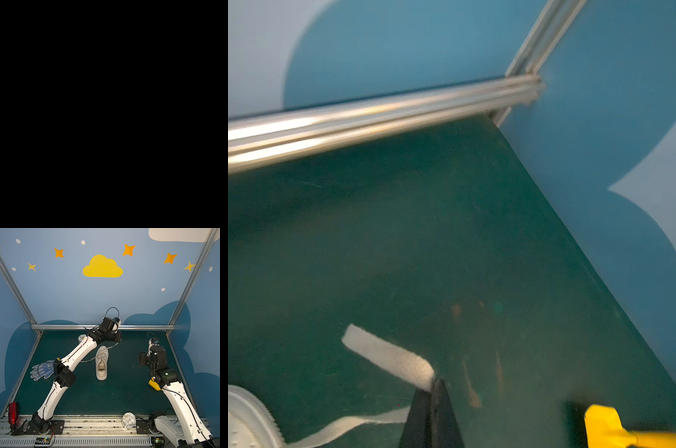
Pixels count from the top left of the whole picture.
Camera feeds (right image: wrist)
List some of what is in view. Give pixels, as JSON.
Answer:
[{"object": "lace", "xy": [389, 355]}]

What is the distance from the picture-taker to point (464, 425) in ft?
0.937

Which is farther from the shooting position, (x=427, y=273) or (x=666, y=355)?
(x=666, y=355)

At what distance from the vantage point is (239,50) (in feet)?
0.712

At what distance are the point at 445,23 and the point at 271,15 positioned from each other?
204 mm

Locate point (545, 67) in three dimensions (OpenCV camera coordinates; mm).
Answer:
(166, -262, 491)

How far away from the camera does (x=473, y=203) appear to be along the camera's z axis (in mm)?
436

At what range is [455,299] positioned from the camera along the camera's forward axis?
0.349 metres

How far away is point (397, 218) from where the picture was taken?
36.4 cm

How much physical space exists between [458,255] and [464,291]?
5.0 cm

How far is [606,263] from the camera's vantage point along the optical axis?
505mm

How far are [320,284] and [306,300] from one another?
2.1 centimetres

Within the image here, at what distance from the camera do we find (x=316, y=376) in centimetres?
24.6

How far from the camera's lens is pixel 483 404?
305 millimetres

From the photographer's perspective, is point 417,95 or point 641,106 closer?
point 417,95

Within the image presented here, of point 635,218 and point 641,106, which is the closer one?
point 641,106

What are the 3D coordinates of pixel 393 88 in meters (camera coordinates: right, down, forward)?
(-0.085, -0.177, 0.363)

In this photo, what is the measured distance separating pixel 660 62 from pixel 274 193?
0.544m
